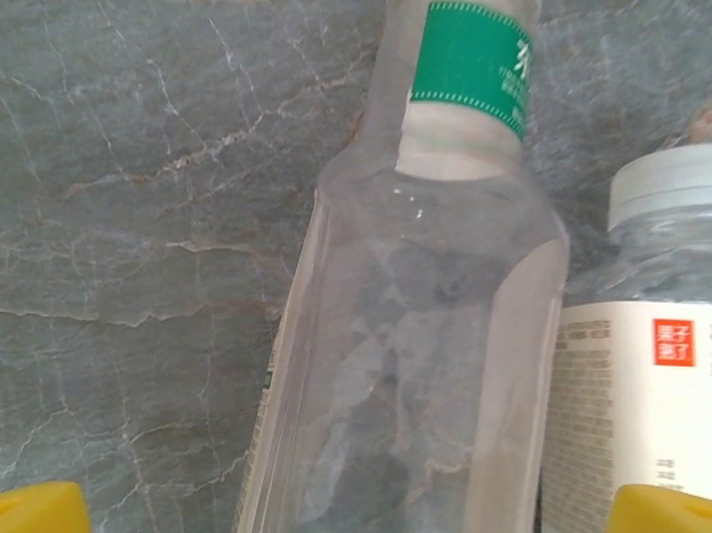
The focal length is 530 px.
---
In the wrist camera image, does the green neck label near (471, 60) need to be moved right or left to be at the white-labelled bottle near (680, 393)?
right
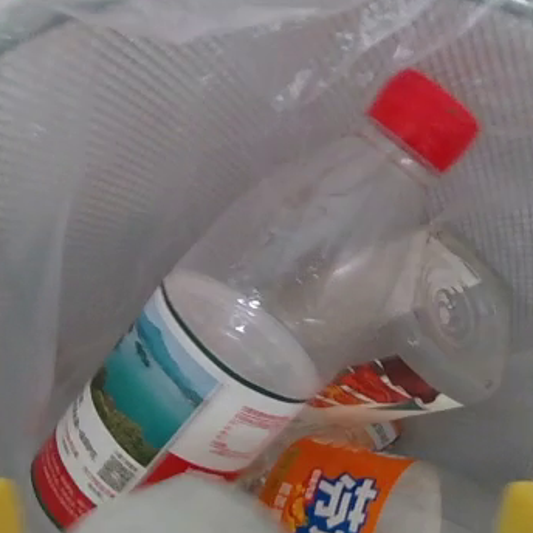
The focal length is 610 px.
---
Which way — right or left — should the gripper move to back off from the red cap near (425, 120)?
left
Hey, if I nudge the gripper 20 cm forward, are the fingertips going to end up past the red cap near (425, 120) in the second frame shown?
yes
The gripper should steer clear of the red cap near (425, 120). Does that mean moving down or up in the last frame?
down
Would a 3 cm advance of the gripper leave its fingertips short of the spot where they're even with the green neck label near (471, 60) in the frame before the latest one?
yes
